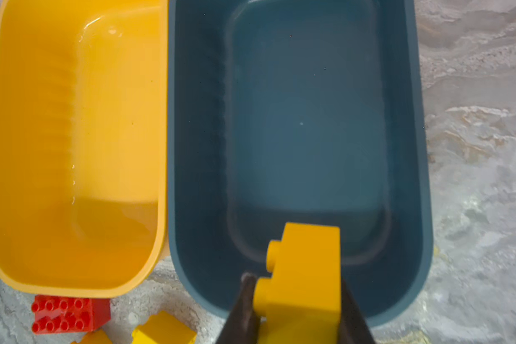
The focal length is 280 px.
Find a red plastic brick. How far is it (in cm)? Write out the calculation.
Position in the image: (62, 314)
Edge pixels: (35, 314), (110, 314)
Apparent size = 110 - 35 = 75 px
Actual size ≈ 6.9 cm
Depth = focal length * actual size / apparent size = 280 * 6.9 / 75 = 25.8 cm
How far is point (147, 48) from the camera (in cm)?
27.7
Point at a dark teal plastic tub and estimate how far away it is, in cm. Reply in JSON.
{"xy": [297, 120], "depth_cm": 23.9}
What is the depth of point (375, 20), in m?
0.231
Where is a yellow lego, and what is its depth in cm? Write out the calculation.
Position in the image: (297, 298)
Edge pixels: (253, 306), (340, 306)
Apparent size = 340 - 253 = 87 px
Actual size ≈ 2.2 cm
Depth = focal length * actual size / apparent size = 280 * 2.2 / 87 = 7.1 cm
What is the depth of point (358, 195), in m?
0.224
